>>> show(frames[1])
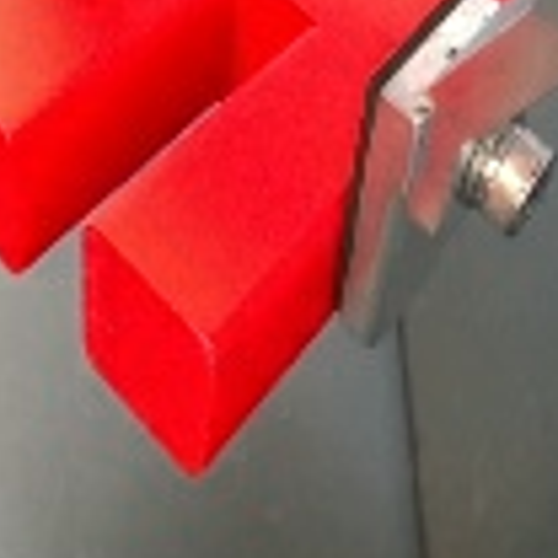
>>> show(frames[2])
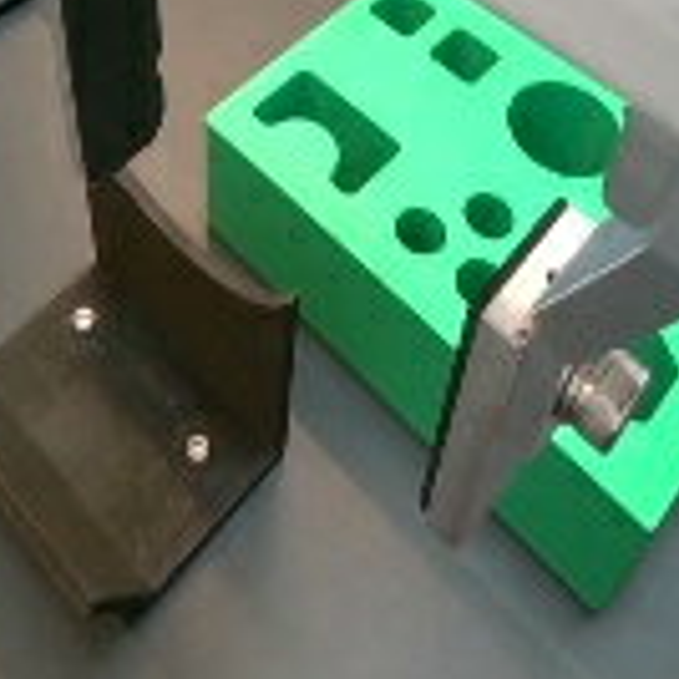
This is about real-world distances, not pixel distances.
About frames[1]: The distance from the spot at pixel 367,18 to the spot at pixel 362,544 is 0.138 meters.
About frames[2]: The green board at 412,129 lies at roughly 0.380 meters from the camera.
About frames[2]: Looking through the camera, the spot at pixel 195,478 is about 0.321 meters away.
